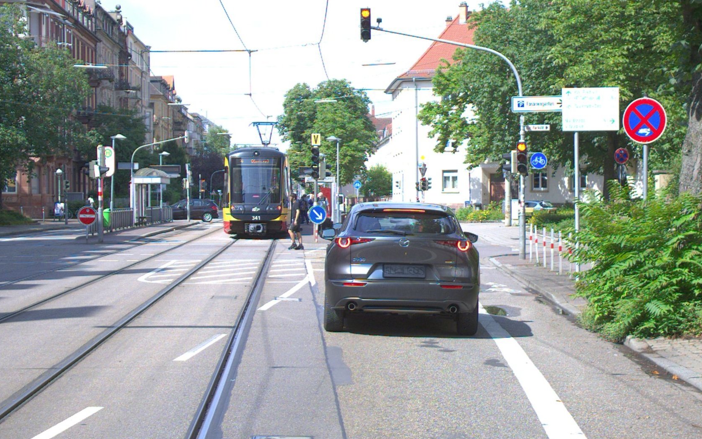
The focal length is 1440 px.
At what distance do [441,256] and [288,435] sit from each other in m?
6.75

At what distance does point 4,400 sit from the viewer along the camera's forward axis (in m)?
11.0

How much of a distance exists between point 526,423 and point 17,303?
40.8 ft

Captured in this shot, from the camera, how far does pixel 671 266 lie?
16.5m

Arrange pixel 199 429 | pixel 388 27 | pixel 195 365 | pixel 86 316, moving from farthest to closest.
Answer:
1. pixel 388 27
2. pixel 86 316
3. pixel 195 365
4. pixel 199 429

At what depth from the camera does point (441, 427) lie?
394 inches

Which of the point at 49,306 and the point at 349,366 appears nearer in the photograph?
the point at 349,366

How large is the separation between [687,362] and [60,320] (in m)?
7.86

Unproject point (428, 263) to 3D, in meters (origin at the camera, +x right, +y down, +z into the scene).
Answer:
(0.86, 0.49, 16.00)

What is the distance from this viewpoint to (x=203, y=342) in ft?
49.8

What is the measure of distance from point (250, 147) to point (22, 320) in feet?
127

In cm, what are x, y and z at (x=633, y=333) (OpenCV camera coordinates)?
(324, 130, 1654)

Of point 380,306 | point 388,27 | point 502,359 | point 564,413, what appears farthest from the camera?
point 388,27

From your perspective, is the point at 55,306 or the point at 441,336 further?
the point at 55,306

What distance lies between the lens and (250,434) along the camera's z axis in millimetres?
9366

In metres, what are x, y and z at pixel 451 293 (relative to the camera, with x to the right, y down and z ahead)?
(1.11, 0.81, 15.93)

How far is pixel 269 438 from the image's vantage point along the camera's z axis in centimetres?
923

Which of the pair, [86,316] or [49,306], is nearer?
[86,316]

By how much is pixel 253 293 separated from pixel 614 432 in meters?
13.6

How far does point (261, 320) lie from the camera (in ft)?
59.2

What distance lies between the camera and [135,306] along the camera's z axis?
20262 millimetres

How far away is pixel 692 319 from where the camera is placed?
16195 mm

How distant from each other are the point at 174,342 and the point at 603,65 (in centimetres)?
3401
